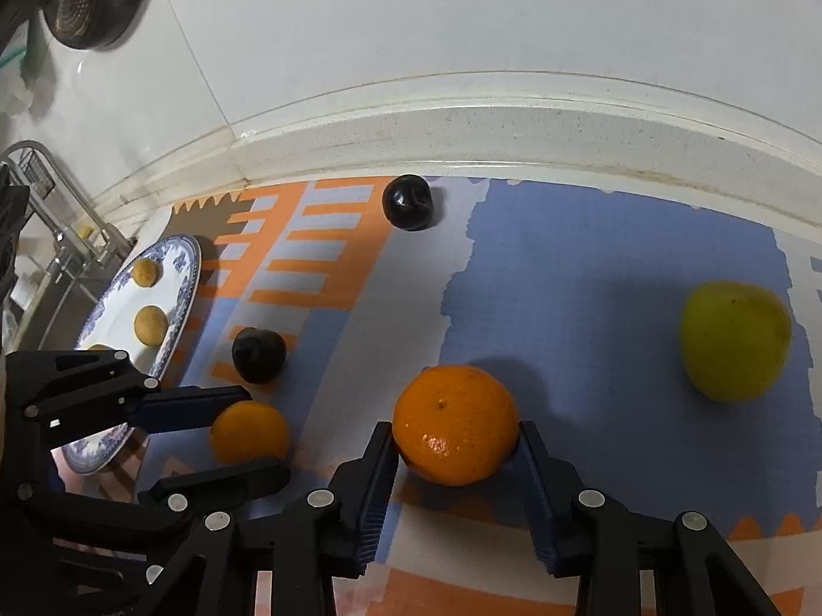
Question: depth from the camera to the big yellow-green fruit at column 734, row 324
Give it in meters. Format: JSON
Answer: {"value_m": 0.090}

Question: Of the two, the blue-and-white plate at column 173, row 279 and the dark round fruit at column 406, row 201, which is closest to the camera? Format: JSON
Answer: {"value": "dark round fruit"}

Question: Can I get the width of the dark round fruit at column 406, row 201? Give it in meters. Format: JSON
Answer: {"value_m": 0.027}

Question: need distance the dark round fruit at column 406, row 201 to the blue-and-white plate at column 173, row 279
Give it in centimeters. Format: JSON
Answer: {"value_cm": 19.6}

